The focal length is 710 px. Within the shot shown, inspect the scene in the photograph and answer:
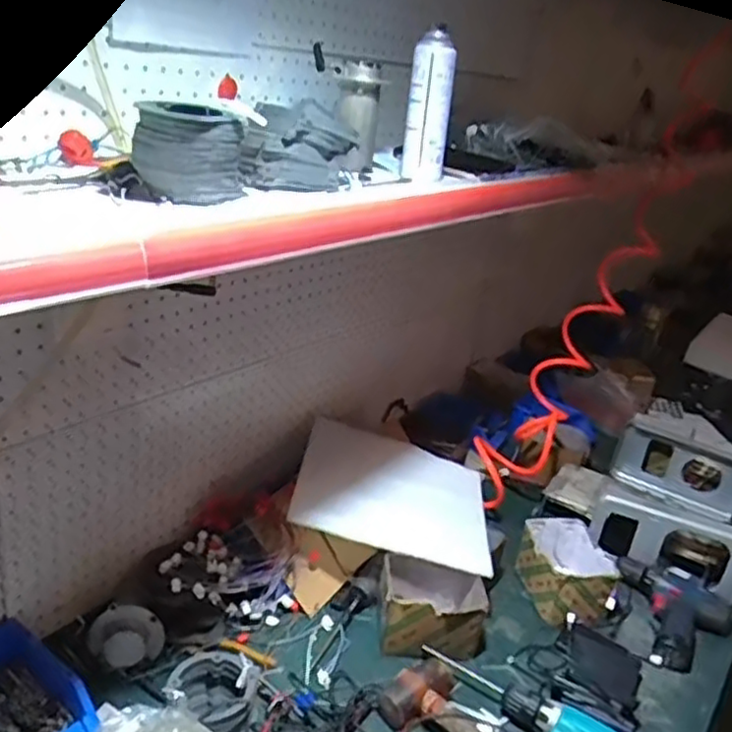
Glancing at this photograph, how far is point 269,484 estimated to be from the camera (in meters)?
1.167

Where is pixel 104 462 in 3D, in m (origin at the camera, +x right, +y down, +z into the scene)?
(-0.340, 0.126, 0.926)

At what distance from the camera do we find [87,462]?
0.906m

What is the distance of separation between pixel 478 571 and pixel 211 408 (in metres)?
0.466

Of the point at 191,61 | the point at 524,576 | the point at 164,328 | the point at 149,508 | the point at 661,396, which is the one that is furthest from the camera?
the point at 661,396

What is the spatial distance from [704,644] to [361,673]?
1.810 feet

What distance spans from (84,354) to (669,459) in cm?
128.7

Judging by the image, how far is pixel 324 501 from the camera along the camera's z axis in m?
1.134

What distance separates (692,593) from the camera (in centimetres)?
114.5

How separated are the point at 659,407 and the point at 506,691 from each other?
4.077 ft

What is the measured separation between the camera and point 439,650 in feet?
3.356

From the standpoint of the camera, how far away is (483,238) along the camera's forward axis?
1.771m

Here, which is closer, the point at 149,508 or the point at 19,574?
the point at 19,574

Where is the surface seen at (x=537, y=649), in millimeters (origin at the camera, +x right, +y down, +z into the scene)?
(247, 409, 1024)

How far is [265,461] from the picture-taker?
1217 mm

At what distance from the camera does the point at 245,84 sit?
897mm

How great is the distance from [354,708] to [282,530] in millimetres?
265

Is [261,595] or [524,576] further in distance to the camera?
[524,576]

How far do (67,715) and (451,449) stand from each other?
0.905 metres

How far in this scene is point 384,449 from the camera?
1.250 m

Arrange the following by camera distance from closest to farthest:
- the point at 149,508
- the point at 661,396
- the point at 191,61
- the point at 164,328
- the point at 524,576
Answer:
the point at 191,61 < the point at 164,328 < the point at 149,508 < the point at 524,576 < the point at 661,396

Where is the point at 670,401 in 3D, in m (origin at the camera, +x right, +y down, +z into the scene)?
(0.863, 0.102, 2.015)

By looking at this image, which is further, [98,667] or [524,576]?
[524,576]
